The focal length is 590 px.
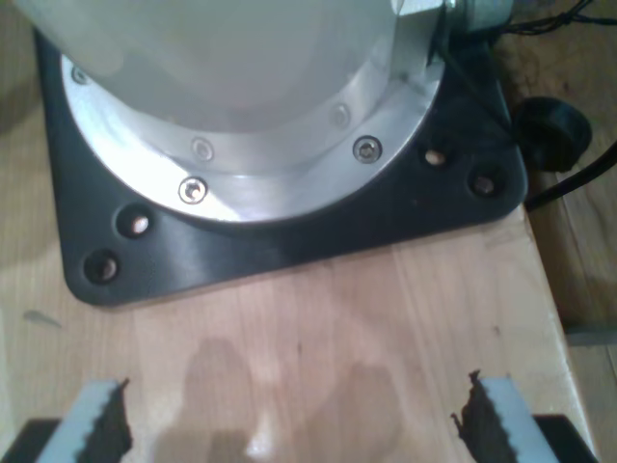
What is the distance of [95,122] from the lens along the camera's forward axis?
0.184 meters

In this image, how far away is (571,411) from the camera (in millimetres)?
173

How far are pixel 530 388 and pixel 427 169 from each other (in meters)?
0.072

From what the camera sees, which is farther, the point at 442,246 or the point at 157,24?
the point at 442,246

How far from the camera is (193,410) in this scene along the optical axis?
0.592ft

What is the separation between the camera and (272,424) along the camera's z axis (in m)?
0.178

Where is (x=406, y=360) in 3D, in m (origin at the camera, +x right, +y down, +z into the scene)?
(0.029, 0.038, 0.179)

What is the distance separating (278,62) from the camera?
0.123 metres

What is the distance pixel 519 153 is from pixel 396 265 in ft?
0.169

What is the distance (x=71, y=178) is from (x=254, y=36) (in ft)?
0.353

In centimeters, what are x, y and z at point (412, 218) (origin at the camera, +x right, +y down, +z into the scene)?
(3.2, -0.5, 18.3)

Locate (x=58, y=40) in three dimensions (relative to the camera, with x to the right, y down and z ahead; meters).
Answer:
(-0.049, -0.038, 0.116)

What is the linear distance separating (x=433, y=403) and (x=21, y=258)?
14.0cm

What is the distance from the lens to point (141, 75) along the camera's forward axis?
0.119 metres

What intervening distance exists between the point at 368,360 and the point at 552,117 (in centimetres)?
9.3

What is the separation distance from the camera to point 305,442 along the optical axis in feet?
0.579

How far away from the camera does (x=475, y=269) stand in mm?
183

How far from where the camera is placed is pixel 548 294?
0.181 metres

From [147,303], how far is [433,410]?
0.095 m

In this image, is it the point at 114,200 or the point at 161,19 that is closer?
the point at 161,19

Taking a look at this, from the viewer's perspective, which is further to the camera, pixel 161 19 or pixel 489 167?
pixel 489 167
